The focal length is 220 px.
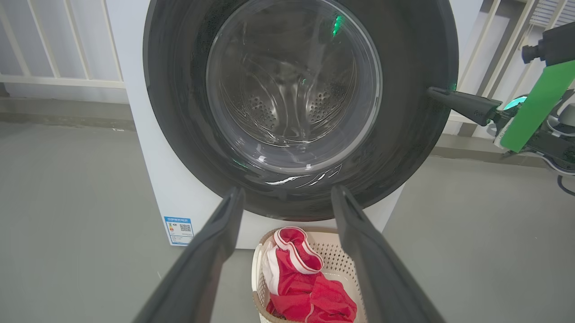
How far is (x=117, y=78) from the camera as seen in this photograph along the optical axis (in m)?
1.106

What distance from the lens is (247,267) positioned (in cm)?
59.1

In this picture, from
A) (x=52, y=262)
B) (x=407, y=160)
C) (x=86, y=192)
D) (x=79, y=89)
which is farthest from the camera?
(x=79, y=89)

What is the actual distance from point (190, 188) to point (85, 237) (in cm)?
42.0

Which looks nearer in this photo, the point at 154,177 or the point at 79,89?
the point at 154,177

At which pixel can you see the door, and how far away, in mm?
[292,89], 438 mm

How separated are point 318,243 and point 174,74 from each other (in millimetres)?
495

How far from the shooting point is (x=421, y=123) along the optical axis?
364 millimetres

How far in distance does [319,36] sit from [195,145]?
0.297m

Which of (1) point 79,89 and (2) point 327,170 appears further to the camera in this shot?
(1) point 79,89

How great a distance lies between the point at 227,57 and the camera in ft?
1.271

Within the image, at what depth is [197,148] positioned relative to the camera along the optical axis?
418mm

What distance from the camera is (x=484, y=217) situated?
0.850m

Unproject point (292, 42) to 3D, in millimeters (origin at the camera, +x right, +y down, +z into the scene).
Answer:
(9, -199, 379)

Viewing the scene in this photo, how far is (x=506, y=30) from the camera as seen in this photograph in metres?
1.156

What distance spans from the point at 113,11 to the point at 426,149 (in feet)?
1.809

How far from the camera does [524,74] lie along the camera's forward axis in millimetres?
1214

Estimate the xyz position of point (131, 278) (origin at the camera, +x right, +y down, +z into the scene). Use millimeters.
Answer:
(-394, 311, 540)
